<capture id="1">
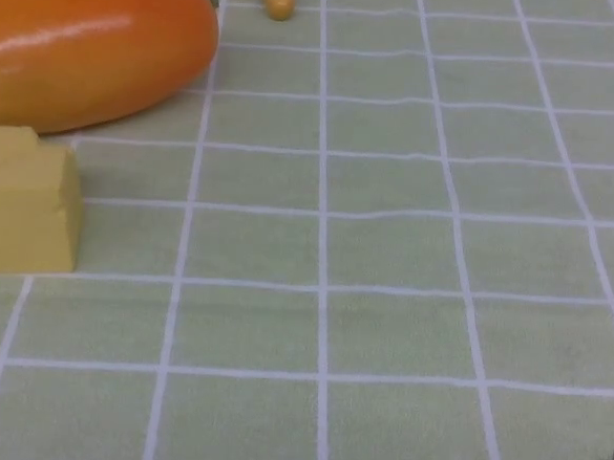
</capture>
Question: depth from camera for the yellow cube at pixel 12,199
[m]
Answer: 0.296 m from the camera.

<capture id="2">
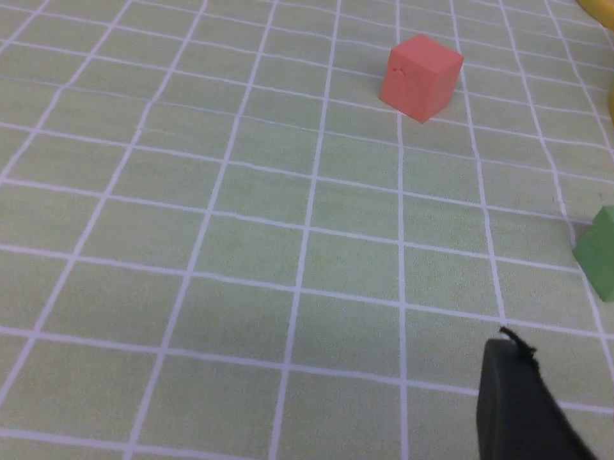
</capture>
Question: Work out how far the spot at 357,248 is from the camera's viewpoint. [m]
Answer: About 0.276 m from the camera.

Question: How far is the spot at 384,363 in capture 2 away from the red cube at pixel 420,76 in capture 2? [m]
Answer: approx 0.187 m

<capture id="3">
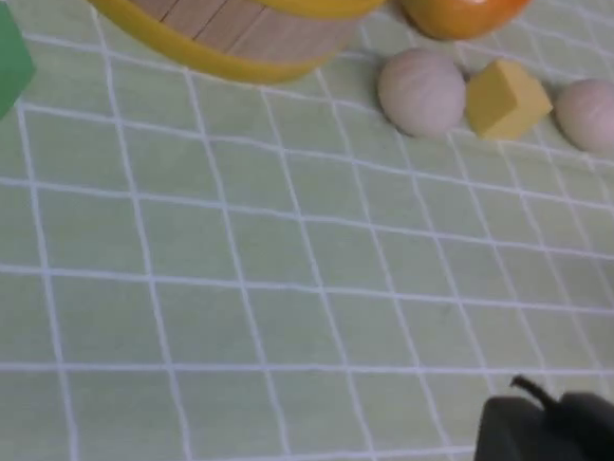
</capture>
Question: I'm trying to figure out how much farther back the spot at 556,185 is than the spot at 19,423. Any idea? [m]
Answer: Looks like 0.344 m.

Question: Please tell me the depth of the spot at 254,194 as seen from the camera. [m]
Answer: Around 0.461 m.

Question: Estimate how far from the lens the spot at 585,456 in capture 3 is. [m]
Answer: Depth: 0.105 m.

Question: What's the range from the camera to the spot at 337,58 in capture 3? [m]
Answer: Its depth is about 0.563 m.

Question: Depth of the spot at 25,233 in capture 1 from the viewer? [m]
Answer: Somewhere near 0.305 m.

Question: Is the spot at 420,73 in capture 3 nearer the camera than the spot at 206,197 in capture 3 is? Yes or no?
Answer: No

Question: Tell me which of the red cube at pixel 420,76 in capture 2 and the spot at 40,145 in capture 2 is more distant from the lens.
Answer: The red cube at pixel 420,76 in capture 2 is more distant.

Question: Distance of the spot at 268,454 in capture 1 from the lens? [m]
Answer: It's about 0.264 m away.

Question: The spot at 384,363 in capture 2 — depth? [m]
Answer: Close to 0.234 m.

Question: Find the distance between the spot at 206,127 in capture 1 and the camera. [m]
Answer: Looks like 0.389 m.

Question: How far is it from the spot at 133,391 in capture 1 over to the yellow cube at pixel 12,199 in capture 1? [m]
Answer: That's roughly 0.072 m.

